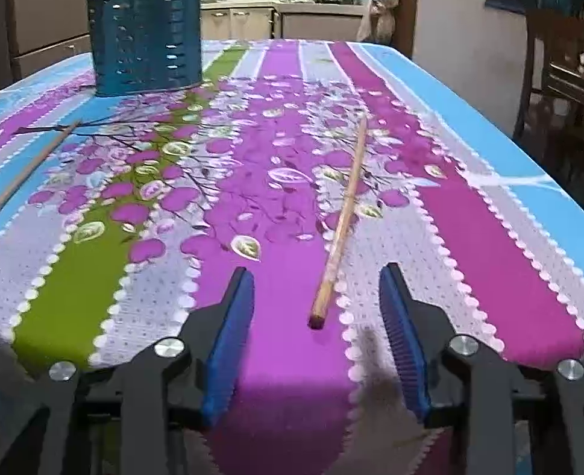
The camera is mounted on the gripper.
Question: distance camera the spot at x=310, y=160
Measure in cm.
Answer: It's about 25.6 centimeters away.

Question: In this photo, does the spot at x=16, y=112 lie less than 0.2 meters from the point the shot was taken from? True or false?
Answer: False.

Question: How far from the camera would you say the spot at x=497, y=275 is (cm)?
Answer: 16.1 centimeters or so.

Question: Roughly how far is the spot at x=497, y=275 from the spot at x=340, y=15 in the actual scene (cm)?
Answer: Roughly 179.0 centimeters.

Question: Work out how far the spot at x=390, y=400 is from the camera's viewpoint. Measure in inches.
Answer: Roughly 4.8 inches.

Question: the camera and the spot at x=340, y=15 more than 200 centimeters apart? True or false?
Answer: False.

